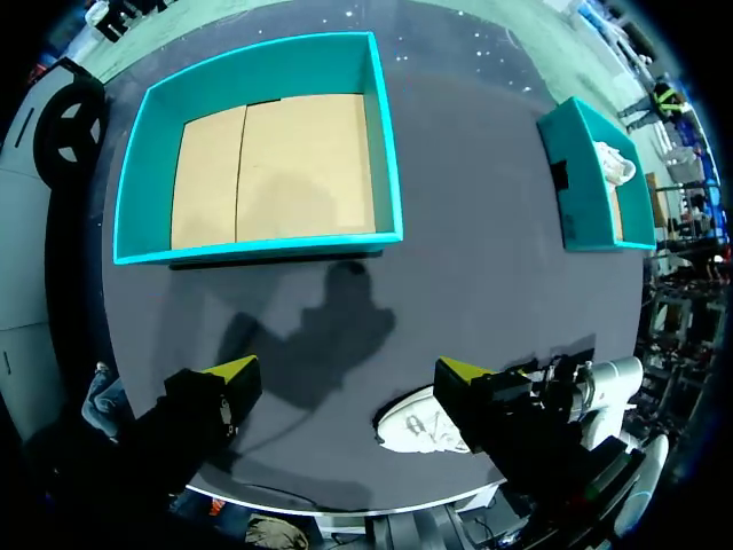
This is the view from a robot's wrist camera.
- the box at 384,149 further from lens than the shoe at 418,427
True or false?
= false
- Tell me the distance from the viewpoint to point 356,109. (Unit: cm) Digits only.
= 33.8
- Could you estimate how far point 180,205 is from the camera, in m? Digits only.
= 0.332
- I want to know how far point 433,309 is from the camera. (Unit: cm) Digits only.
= 36.1
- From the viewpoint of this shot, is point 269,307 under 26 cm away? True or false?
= false
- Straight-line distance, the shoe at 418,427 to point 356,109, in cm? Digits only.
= 51.6
